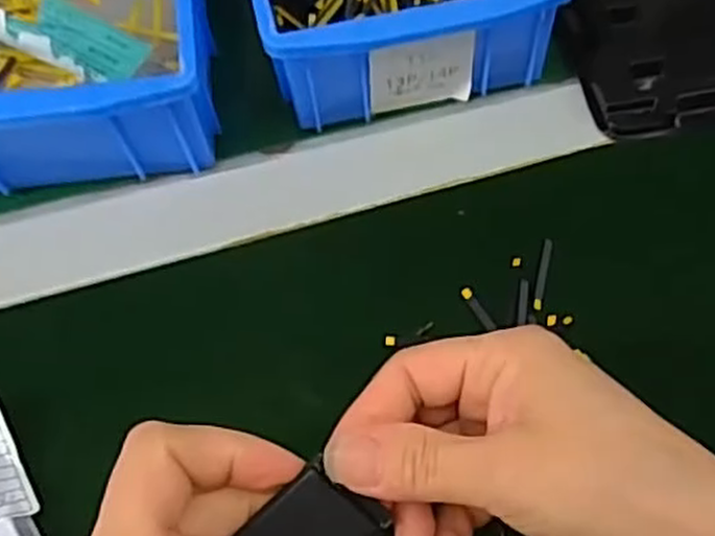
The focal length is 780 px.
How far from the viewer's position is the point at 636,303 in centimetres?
31.6

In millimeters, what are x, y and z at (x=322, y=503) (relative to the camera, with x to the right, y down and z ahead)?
(-10, 72, 239)

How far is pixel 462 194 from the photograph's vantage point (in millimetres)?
355

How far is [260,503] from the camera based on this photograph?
23.2 cm

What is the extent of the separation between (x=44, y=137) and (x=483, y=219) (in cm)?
18.6

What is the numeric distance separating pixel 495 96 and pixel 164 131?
15.4 centimetres

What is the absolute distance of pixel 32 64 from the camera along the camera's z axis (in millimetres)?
377

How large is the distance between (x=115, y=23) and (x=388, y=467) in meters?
0.270

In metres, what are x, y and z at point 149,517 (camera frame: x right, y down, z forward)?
(-0.051, 0.063, 0.203)

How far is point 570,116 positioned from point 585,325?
114 mm

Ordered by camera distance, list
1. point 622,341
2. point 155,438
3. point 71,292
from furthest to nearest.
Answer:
point 71,292 → point 622,341 → point 155,438

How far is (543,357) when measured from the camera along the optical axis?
222mm

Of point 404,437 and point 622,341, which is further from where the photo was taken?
point 622,341

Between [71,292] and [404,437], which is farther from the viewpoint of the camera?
[71,292]

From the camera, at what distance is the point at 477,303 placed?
0.323 m

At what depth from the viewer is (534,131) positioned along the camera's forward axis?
14.59 inches

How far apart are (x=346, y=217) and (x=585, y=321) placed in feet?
0.374

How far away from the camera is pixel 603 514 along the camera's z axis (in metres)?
0.200

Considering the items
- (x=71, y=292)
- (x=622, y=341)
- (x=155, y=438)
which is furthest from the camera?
(x=71, y=292)

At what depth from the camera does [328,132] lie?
1.250 ft

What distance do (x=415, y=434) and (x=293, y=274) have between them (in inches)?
4.90

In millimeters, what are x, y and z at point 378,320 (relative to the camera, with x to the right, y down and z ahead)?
(10, 22, 322)
